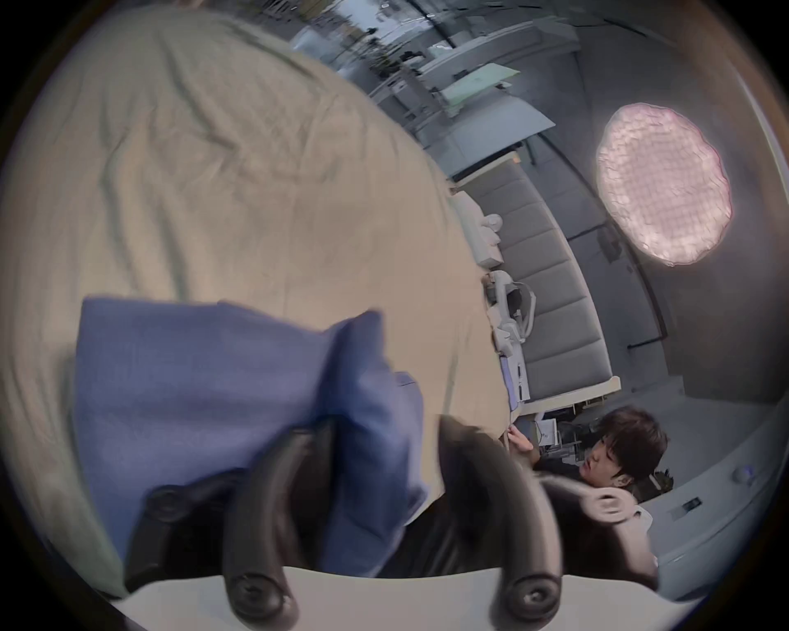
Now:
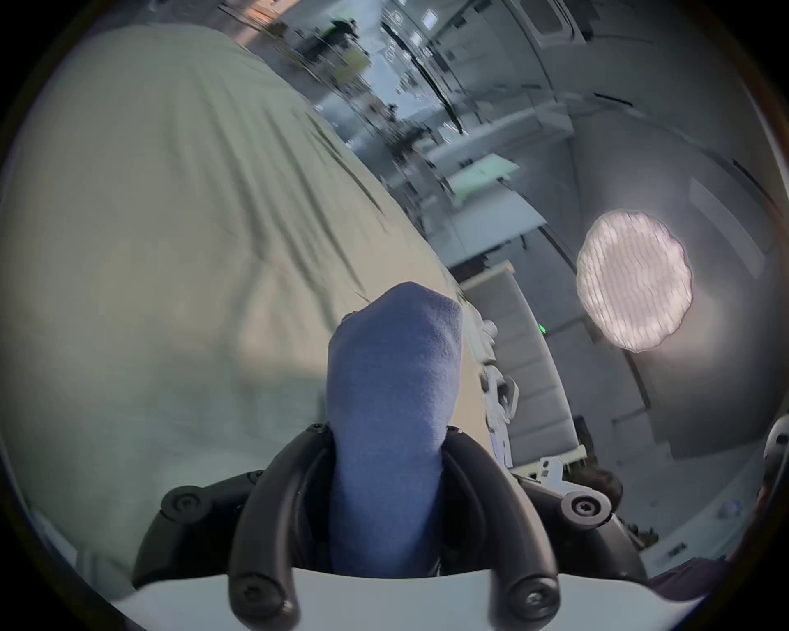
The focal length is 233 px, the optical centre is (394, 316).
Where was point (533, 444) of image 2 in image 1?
[555, 373]
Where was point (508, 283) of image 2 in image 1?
[515, 174]
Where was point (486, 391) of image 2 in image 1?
[493, 303]
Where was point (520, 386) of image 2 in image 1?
[536, 294]
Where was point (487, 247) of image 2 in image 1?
[489, 154]
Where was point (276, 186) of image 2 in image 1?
out of view
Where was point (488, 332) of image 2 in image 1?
[492, 226]
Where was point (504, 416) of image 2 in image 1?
[517, 333]
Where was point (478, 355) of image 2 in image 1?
[480, 256]
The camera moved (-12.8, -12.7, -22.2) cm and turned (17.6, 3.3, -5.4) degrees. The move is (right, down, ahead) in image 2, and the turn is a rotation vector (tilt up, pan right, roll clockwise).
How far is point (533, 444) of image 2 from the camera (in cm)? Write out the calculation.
Same point in image 1: (555, 373)
Lens distortion: too large to triangulate
Depth ≈ 86.1 cm
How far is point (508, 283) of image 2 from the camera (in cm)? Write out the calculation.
Same point in image 1: (515, 174)
Lens distortion: too large to triangulate
Depth ≈ 132.6 cm
